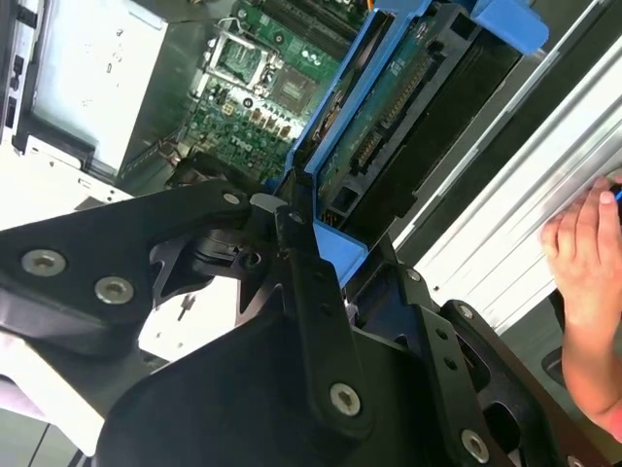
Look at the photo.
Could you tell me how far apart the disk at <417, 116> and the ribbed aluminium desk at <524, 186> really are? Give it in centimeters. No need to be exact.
They're about 43 cm apart.
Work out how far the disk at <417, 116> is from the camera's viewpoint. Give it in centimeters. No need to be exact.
11 cm or so.
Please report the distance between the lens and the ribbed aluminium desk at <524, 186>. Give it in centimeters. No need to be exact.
47 cm from the camera.
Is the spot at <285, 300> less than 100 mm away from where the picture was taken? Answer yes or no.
yes
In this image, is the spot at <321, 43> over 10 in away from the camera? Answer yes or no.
yes
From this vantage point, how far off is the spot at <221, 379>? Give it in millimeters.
I'd say 64 mm.
